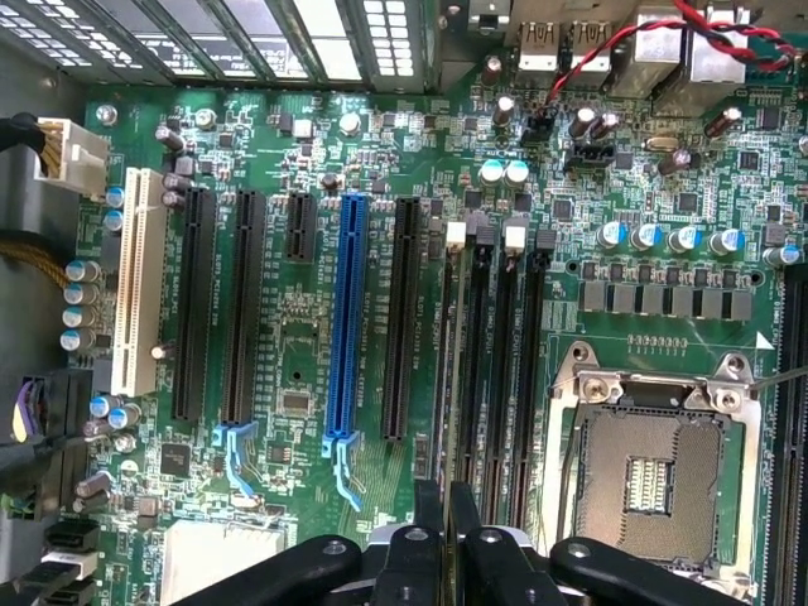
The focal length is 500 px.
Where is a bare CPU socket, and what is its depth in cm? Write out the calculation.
Position in the image: (650, 469)
Edge pixels: (548, 458), (756, 477)
Size in the image = sqrt((756 - 548)^2 + (477 - 458)^2) = 209 px
Actual size: about 7.6 cm
Distance from the camera = focal length * actual size / size in the image = 500 * 7.6 / 209 = 18.2 cm
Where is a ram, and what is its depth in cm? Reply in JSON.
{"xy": [445, 380], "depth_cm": 19.0}
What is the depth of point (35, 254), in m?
0.19
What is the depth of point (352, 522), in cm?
19.3
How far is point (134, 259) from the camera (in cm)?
18.6
